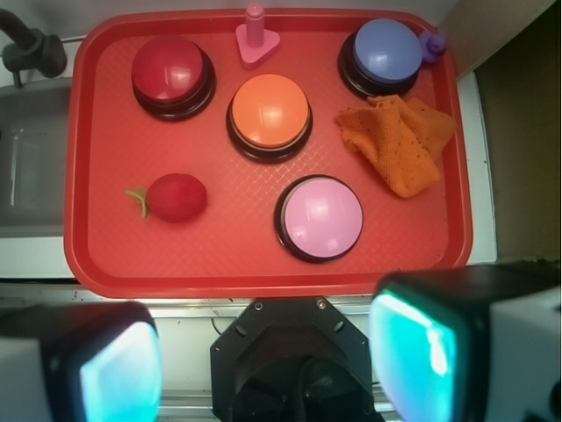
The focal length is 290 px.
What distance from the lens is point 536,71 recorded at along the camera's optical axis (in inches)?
9.42

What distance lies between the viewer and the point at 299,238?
0.886ft

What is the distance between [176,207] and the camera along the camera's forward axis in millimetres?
258

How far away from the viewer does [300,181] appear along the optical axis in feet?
0.922

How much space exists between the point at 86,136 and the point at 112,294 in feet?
0.550

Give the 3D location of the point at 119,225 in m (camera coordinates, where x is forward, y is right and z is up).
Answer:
(0.294, -0.151, -0.011)

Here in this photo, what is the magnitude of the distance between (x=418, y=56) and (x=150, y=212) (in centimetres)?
31.3

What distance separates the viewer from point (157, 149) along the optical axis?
0.301 m

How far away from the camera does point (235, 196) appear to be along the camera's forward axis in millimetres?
298

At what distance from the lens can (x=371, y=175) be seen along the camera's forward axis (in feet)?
0.991

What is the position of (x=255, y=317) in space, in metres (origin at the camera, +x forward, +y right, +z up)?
(0.274, -0.011, -0.097)

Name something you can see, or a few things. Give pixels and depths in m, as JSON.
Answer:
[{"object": "pink screw-shaped toy", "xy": [256, 38], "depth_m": 0.283}, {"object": "red button", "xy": [173, 75], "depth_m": 0.274}, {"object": "crumpled orange cloth", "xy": [398, 140], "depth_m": 0.272}, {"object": "purple button", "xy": [383, 54], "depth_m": 0.275}, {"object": "orange button", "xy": [270, 114], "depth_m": 0.270}, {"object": "tray", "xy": [97, 255], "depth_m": 0.290}]

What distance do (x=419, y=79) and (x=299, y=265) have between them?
0.243m

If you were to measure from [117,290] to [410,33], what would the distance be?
387mm

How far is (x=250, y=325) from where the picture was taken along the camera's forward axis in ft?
0.890
